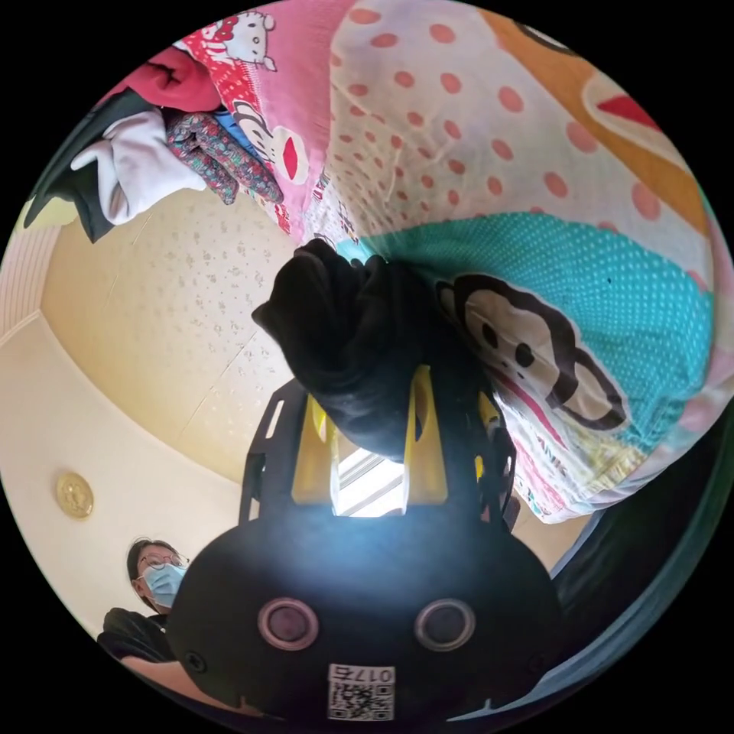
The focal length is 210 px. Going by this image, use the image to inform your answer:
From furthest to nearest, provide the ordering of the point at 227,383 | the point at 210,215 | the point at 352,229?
the point at 227,383 → the point at 210,215 → the point at 352,229

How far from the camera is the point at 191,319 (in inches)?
47.26

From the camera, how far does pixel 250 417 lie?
5.863 ft

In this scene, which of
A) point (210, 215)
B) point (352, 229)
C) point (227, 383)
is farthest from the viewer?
point (227, 383)

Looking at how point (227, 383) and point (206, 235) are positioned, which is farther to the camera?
point (227, 383)

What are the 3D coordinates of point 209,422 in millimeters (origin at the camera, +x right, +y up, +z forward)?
(-1424, -443, 1651)

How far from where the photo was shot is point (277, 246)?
3.855 feet

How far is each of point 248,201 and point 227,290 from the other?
601 mm

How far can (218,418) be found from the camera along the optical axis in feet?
5.466

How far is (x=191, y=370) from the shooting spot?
1372mm

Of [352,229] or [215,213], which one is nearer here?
[352,229]

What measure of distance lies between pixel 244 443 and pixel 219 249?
174.2 cm

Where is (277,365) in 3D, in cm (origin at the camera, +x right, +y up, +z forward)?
(-69.0, 7.4, 162.0)

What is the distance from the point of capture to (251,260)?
1167 mm

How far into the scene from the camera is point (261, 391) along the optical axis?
1.694m

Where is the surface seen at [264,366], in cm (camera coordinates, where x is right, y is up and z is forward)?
(-78.4, 6.1, 159.0)

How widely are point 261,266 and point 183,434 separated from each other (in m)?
1.735

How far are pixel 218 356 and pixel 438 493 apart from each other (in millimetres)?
1768

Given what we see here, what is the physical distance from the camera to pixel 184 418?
1.532 m

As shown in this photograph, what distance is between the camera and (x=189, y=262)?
1019 millimetres

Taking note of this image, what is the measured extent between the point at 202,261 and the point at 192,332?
51.4 cm

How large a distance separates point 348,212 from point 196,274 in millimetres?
1464
